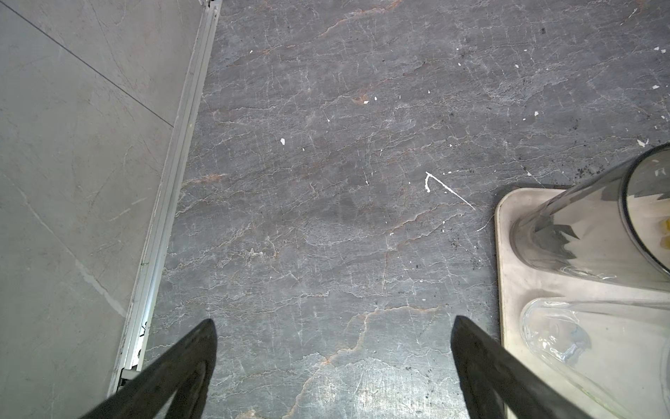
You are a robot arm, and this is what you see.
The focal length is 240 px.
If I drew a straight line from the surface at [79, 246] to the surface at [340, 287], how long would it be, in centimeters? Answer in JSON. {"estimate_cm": 33.3}
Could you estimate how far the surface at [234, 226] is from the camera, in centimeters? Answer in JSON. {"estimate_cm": 32.2}
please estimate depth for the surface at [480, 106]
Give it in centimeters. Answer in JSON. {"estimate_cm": 30.6}
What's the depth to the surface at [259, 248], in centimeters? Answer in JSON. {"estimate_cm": 31.0}
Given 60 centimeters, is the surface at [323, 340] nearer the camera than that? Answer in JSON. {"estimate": true}
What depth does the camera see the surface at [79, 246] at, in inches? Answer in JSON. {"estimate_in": 11.8}
